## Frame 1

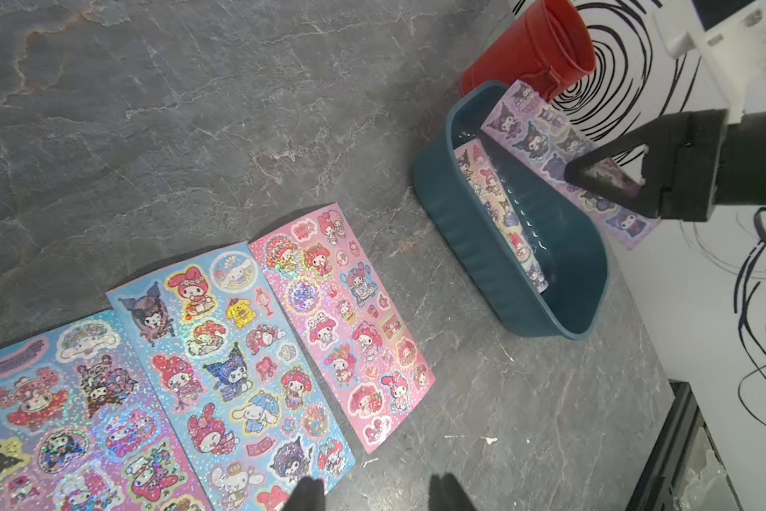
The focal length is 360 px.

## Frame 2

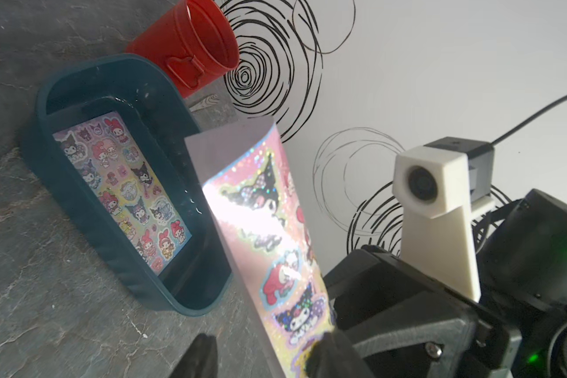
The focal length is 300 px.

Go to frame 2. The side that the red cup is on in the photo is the left.
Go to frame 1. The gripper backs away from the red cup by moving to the left.
